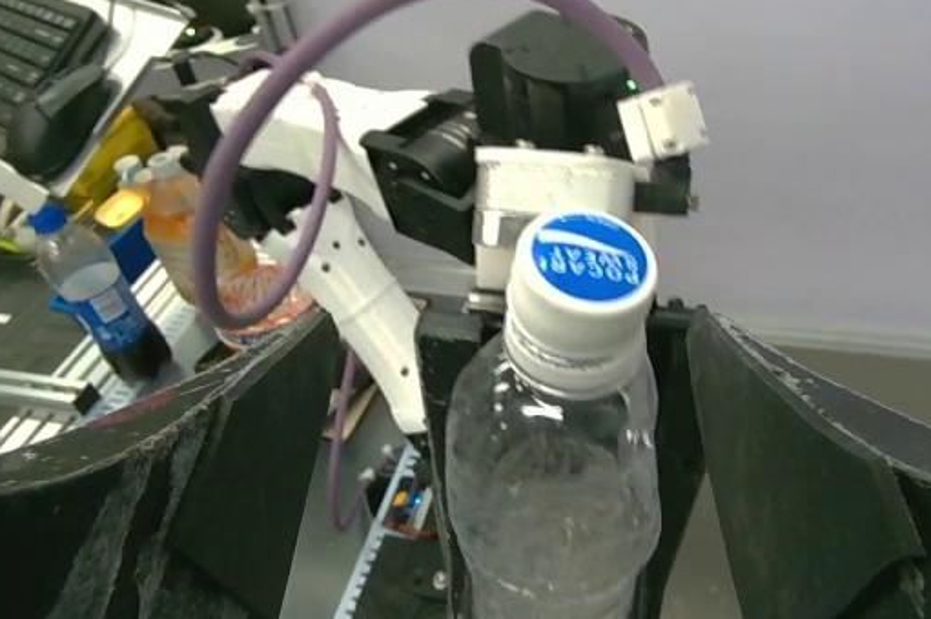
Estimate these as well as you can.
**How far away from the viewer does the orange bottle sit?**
32.0 in

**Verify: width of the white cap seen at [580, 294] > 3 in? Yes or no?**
No

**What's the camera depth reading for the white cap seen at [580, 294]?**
5.7 in

